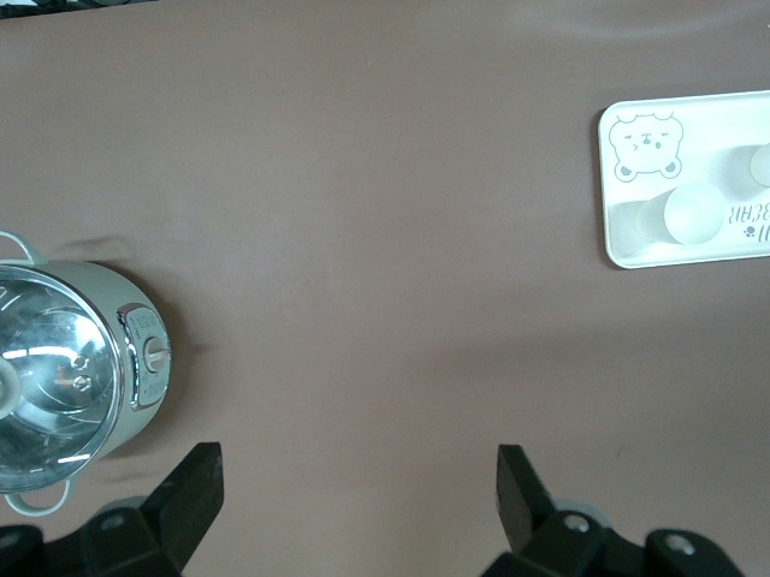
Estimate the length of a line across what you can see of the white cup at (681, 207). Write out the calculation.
Physical size ≈ 6.6 cm
Opposite edges: (681, 186), (681, 243)
Apparent size = 243 - 186 = 57 px
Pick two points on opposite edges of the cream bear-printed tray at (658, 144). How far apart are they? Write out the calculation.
Physical size ≈ 22.2 cm
Opposite edges: (682, 97), (694, 261)
Apparent size = √((694 - 682)² + (261 - 97)²) = 164 px
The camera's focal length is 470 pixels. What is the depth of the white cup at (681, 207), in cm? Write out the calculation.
Depth = focal length · physical size / apparent size = 470 · 6.6 / 57 = 54.4 cm
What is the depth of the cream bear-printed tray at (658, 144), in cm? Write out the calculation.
Depth = focal length · physical size / apparent size = 470 · 22.2 / 164 = 63.6 cm
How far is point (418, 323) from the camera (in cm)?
63.0
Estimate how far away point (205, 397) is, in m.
0.626
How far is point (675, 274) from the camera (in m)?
0.639
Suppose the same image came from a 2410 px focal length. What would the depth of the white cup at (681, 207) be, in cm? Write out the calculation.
Depth = focal length · physical size / apparent size = 2410 · 6.6 / 57 = 279.1 cm
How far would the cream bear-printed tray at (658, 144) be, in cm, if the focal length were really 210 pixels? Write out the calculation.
Depth = focal length · physical size / apparent size = 210 · 22.2 / 164 = 28.4 cm
